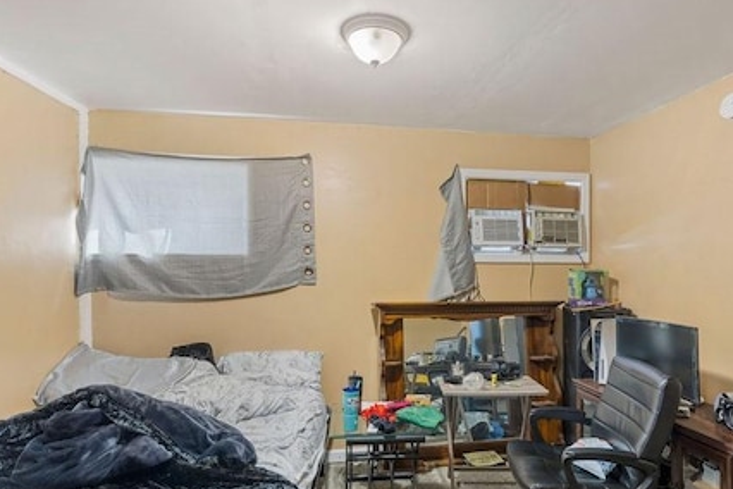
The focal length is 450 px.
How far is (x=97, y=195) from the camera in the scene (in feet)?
10.8

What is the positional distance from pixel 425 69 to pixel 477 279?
1.69 m

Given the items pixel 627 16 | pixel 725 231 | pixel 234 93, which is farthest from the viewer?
pixel 234 93

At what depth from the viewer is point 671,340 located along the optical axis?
7.82 feet

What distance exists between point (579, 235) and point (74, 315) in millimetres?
3810

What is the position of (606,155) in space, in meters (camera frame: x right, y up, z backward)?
(1.95, 0.70, -3.60)

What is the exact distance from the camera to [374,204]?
3.57 metres

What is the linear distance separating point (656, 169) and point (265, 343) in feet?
9.98

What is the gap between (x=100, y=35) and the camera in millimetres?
2323

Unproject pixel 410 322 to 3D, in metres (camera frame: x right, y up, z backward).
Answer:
(0.35, -0.61, -3.45)

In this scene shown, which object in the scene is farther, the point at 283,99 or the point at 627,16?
the point at 283,99

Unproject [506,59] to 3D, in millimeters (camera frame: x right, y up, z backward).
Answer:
(764, 985, -2457)

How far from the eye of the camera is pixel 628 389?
7.18ft

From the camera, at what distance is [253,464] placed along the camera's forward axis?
166 cm

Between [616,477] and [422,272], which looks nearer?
[616,477]

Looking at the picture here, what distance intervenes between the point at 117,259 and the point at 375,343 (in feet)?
6.35

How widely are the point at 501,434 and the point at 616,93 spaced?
2.55 metres

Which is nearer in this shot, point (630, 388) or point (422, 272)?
point (630, 388)

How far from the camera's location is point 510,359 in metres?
3.46

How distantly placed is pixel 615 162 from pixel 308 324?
8.84 ft

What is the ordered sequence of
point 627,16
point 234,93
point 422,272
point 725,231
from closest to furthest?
point 627,16 → point 725,231 → point 234,93 → point 422,272

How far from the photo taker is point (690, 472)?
2182 millimetres

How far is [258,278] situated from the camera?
3.41 meters
